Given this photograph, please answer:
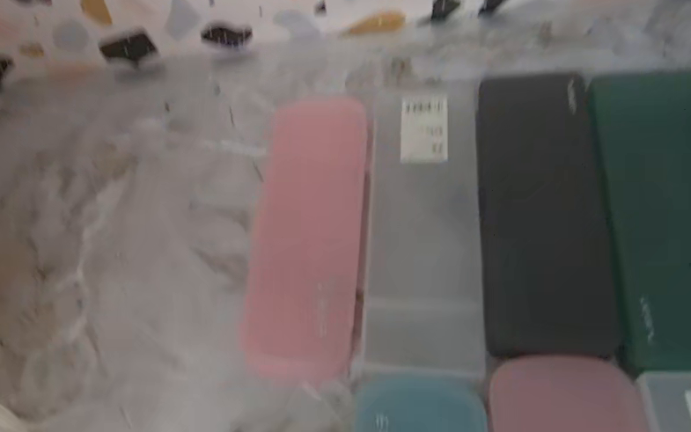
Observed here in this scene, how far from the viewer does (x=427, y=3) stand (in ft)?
1.855

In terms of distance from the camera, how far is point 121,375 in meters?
0.391

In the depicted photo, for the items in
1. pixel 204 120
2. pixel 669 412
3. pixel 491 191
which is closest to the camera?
pixel 669 412

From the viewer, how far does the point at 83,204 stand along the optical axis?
0.474 metres

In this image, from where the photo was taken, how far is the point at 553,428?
34.6 centimetres

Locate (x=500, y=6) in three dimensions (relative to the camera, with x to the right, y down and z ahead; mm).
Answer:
(129, -170, 572)

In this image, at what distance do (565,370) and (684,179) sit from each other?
13.7cm

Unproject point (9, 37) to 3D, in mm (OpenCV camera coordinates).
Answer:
(-331, -164, 541)

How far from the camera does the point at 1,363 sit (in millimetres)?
400

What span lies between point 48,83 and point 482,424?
49.9cm

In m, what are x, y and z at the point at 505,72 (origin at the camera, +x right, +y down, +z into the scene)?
(0.119, -0.103, 0.508)

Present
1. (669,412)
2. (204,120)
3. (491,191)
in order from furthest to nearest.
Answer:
(204,120) > (491,191) > (669,412)

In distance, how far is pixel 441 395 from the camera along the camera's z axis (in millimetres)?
356

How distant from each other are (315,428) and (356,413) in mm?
31

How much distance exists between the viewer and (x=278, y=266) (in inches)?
16.08

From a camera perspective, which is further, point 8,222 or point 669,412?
point 8,222

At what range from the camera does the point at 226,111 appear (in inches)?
20.19

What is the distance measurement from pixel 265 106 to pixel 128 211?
5.65 inches

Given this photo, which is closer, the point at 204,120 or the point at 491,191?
the point at 491,191

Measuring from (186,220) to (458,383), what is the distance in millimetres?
232

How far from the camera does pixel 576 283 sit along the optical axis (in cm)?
37.8

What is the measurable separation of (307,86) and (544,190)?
0.696ft
